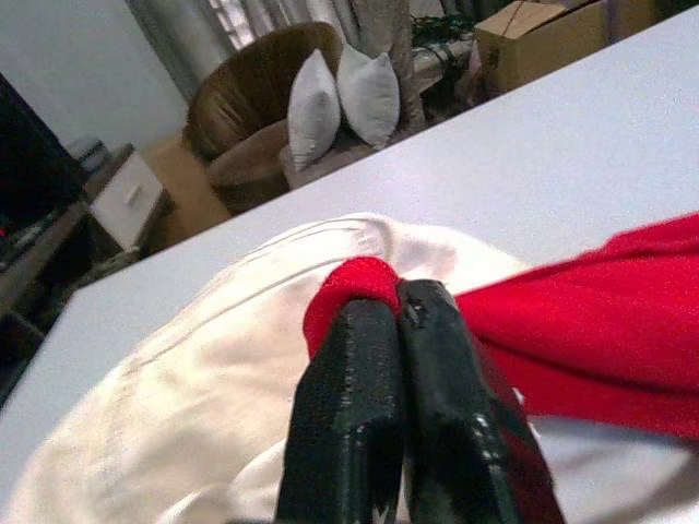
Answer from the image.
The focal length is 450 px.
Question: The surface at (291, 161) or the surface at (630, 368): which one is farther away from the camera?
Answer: the surface at (291, 161)

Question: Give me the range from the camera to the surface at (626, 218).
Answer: about 324 mm

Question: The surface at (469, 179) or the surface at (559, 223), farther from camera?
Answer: the surface at (469, 179)

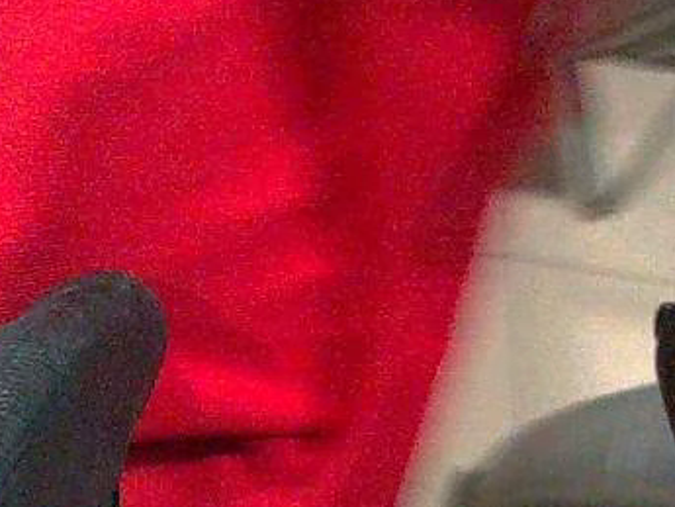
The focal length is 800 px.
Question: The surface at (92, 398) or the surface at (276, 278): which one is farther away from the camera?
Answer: the surface at (276, 278)

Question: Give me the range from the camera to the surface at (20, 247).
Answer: about 119 mm

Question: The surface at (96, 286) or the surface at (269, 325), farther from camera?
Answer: the surface at (269, 325)

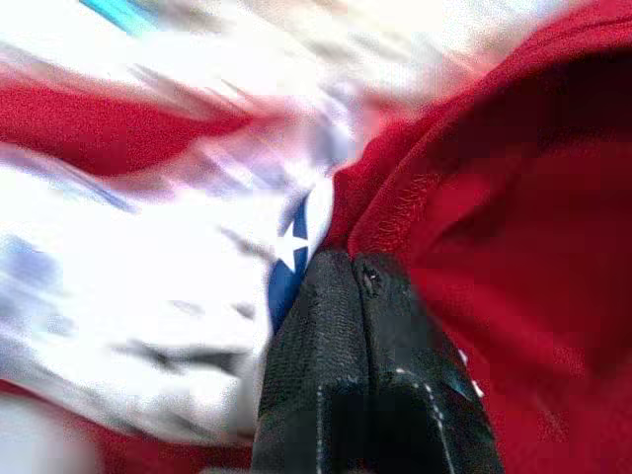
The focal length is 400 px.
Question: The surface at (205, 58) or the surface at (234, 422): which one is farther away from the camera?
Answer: the surface at (205, 58)

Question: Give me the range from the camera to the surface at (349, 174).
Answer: about 104 mm

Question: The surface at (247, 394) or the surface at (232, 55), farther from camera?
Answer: the surface at (232, 55)

